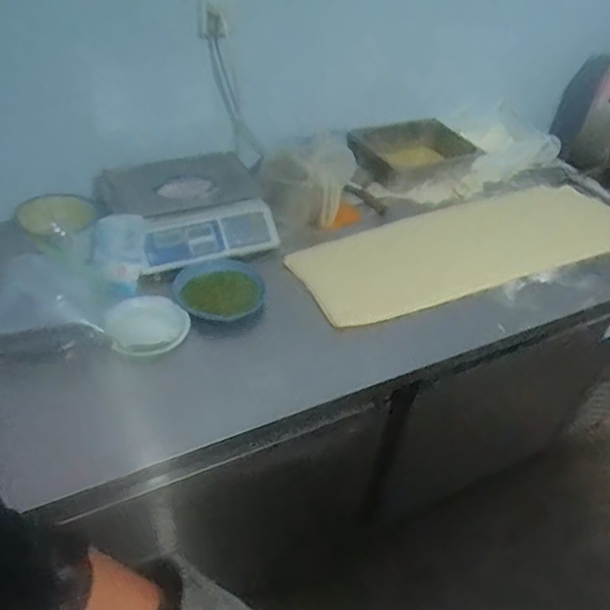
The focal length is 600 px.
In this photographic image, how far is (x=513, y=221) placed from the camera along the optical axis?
158.2 centimetres

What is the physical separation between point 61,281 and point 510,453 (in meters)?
1.305

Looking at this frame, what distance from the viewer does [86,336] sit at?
3.681 ft

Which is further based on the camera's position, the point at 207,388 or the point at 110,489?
the point at 207,388

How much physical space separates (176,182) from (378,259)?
517mm

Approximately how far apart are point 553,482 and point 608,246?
2.797 feet

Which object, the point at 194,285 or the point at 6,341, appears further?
the point at 194,285

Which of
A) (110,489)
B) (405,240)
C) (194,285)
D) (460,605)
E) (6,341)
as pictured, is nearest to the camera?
(110,489)

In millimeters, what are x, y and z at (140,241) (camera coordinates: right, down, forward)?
(-351, -136, 1275)

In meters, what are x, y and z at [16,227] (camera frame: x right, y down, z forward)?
(-0.625, -0.167, 1.287)

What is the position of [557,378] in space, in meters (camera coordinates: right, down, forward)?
(0.681, 0.200, 1.609)

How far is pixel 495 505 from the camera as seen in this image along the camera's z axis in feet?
6.550

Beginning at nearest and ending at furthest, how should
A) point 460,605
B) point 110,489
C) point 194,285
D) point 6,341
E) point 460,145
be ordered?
point 110,489 < point 6,341 < point 194,285 < point 460,145 < point 460,605

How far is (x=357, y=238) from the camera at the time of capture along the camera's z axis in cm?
148.6

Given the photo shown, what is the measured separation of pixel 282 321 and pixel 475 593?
1.289 m

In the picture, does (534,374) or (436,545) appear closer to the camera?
(534,374)

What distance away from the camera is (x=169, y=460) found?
1.015 meters

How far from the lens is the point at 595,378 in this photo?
5.531 ft

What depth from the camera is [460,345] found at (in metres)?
1.214

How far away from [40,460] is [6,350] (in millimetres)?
230

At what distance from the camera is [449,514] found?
2.012 meters

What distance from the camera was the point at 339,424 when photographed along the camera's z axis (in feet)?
4.011

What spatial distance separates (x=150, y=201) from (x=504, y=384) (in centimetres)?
99.6
